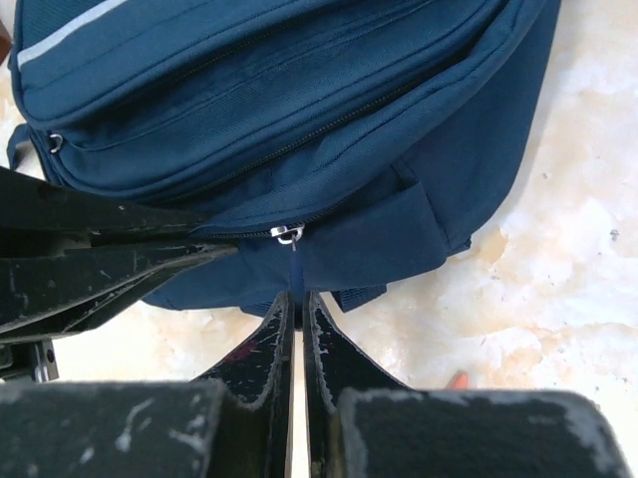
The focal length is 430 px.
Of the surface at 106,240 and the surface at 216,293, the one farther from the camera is the surface at 216,293.
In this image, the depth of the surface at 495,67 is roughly 6.3 inches.
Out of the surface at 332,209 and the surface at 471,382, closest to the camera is the surface at 332,209.
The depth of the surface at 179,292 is 8.7 inches.
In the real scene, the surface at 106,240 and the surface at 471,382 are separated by 7.3 inches, point to point.
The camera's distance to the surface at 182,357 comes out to 11.3 inches.
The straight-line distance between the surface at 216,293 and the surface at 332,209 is 3.2 inches.
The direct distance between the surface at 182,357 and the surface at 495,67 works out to 9.8 inches.
